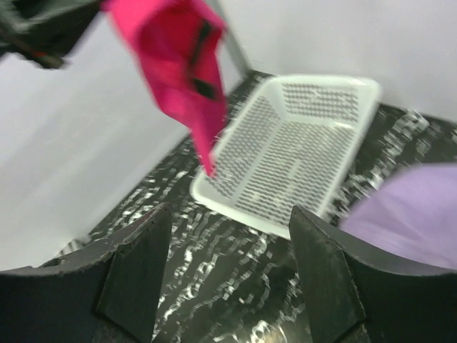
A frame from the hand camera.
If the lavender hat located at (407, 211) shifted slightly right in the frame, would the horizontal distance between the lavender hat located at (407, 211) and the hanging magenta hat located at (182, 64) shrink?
no

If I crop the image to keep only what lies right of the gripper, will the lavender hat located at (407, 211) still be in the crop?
yes

